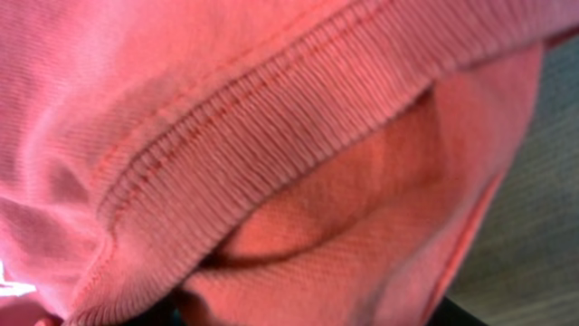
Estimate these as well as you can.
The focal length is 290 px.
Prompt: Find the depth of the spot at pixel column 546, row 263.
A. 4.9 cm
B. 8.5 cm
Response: B.

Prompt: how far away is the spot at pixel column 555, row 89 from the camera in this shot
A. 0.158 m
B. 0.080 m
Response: B.

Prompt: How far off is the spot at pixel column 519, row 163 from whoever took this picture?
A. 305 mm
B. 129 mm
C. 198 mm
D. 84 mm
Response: D.

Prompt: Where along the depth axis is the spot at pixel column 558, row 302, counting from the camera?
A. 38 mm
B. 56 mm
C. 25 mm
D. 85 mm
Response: D.

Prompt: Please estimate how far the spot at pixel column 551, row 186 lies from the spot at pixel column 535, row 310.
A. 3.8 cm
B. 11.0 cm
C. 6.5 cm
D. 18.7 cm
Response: A.

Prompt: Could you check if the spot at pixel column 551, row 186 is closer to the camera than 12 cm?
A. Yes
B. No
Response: A.

